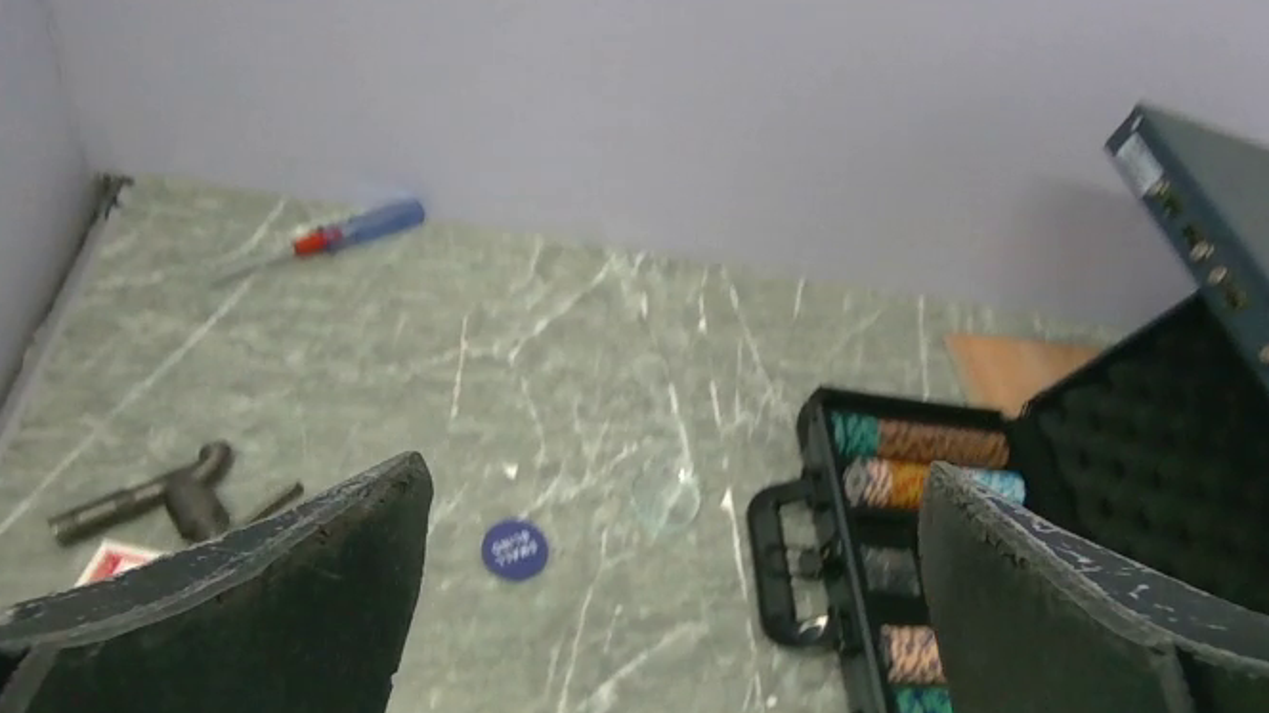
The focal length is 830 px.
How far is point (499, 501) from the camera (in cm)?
62.1
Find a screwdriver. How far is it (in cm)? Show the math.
Location: (396, 216)
Endpoints: (221, 275), (422, 208)
Size in pixels = sqrt((422 - 221)^2 + (275 - 208)^2) = 212 px
Physical size ≈ 17.6 cm
Depth = focal length * physical size / size in pixels = 830 * 17.6 / 212 = 68.9 cm
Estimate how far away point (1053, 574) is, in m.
0.092
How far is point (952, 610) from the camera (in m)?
0.126
